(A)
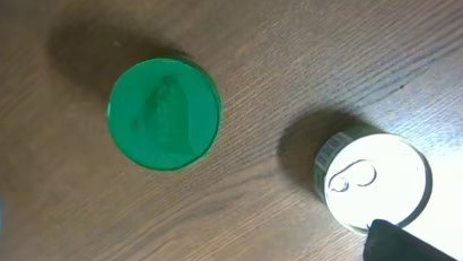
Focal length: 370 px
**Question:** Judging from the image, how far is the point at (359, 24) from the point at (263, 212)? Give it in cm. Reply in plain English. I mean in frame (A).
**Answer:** Best guess: 16.5 cm.

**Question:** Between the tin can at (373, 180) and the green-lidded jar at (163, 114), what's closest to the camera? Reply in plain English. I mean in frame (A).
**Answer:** The green-lidded jar is closest.

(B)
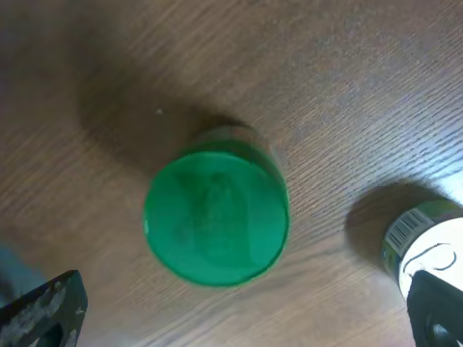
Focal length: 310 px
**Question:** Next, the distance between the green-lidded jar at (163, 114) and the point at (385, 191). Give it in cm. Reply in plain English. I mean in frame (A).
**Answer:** Looks like 17.3 cm.

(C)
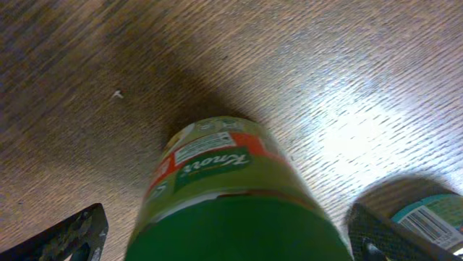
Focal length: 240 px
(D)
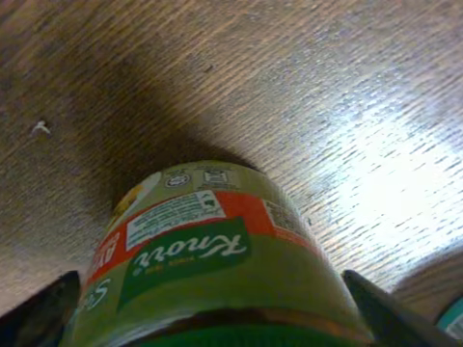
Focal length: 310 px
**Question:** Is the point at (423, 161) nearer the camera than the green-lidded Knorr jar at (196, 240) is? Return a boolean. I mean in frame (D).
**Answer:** false

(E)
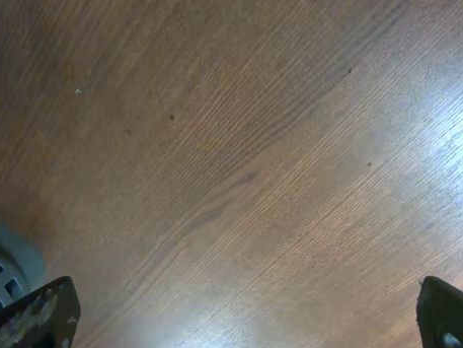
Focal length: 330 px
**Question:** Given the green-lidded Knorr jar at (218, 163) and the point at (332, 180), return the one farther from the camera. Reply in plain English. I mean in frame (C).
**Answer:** That would be the point at (332, 180).

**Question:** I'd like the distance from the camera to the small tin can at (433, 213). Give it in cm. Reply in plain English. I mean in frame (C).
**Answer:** That's 13.8 cm.

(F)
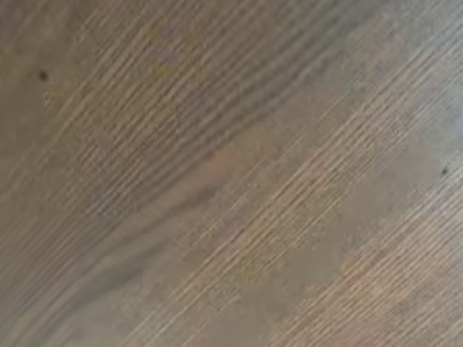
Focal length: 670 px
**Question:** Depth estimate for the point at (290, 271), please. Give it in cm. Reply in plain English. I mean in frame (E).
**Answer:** That's 32.3 cm.

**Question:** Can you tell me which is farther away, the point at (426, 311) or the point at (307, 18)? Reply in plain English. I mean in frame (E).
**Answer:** The point at (307, 18), I'd say.

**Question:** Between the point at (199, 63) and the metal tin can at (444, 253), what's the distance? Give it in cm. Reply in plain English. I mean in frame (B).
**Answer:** Just about 19.8 cm.

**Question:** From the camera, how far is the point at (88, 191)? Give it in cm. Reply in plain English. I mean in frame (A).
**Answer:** I'd estimate 30.0 cm.

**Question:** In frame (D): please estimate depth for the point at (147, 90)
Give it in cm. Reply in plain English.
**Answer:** It's about 8.8 cm away.

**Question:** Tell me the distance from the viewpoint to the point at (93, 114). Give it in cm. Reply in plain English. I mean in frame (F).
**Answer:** Approximately 27.9 cm.

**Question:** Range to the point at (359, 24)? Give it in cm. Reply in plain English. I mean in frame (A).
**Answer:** Roughly 28.4 cm.

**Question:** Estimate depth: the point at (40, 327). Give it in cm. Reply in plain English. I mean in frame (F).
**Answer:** Roughly 31.5 cm from the viewpoint.

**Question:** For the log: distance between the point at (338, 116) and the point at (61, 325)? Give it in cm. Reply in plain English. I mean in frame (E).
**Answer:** Approximately 23.6 cm.

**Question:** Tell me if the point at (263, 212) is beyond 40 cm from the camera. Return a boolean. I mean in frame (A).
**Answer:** false

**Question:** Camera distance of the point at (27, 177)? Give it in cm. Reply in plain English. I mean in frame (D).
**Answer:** I'd say 9.3 cm.

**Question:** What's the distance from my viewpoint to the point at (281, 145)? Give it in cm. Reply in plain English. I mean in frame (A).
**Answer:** About 30.1 cm from the camera.

